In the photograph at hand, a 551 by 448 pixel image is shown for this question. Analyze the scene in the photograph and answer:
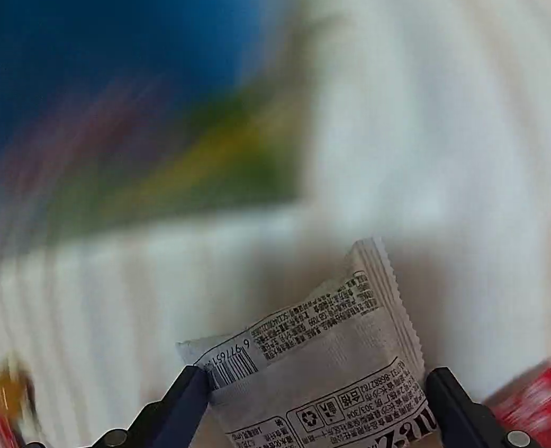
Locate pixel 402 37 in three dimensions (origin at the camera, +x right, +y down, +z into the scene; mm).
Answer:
(55, -91, 128)

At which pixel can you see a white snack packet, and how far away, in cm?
(318, 390), 9.4 cm

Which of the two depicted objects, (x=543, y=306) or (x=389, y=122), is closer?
(x=543, y=306)

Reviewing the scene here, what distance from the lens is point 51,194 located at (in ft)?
0.526

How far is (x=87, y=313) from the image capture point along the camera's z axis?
14.4 centimetres

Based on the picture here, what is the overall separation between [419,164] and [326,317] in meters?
0.067

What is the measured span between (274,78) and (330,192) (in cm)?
5.9

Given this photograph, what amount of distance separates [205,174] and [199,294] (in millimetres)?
49

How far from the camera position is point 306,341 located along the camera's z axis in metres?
0.097

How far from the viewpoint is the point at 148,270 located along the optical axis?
0.136 meters

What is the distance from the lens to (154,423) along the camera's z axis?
74 mm

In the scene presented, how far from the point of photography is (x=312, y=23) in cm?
13.7

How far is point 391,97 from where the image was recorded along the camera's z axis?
12.2 cm

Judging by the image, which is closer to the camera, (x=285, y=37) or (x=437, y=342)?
(x=437, y=342)

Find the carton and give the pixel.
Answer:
(80, 83)

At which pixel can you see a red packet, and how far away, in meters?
(538, 395), 0.074 meters

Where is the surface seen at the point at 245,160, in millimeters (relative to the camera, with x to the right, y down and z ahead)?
(-12, -25, 128)

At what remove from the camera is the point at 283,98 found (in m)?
0.130

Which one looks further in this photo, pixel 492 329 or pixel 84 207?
pixel 84 207

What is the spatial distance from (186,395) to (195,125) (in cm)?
10.9
